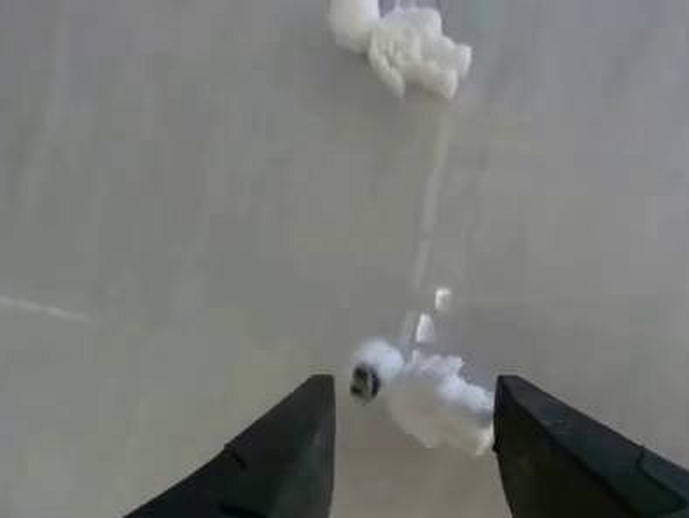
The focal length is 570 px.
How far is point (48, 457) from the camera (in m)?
0.144
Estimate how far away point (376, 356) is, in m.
0.129
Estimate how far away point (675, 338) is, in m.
0.119
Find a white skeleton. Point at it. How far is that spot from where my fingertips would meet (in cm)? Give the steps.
Where the fingertips would meet: at (429, 409), depth ≈ 10.9 cm
White skeleton: at (420, 389), depth ≈ 12.0 cm
Ahead = object depth - fingertip depth = 12.0 - 10.9 = 1.1 cm
Right of the fingertips ≈ -0.1 cm
Down from the fingertips ≈ -0.2 cm
Distance = sqrt(ahead^2 + right^2 + down^2) = sqrt(1.1^2 + (-0.1)^2 + (-0.2)^2) = 1.1 cm
